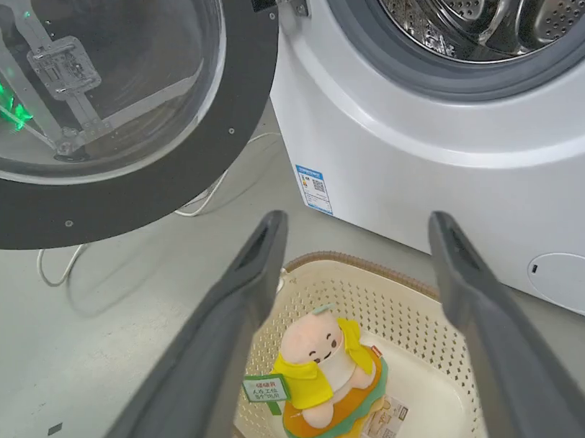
[INFO] door position in the image: (x=234, y=126)
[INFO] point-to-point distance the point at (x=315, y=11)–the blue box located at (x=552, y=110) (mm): No blue box in this image
